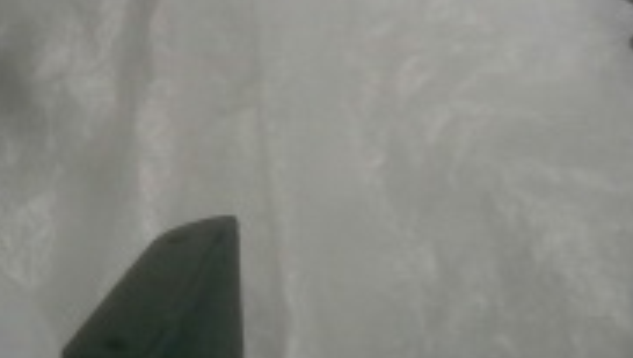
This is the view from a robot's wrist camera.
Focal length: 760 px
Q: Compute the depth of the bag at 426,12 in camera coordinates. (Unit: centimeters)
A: Roughly 16.9cm.
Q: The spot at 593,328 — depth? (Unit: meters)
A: Its depth is about 0.138m.
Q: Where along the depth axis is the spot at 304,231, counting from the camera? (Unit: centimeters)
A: I'd say 14.7cm.
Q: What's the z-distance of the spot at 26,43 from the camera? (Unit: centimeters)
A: About 16.5cm from the camera.
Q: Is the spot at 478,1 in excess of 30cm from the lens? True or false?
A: false
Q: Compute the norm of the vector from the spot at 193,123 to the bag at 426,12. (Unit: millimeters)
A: Somewhere around 57mm.
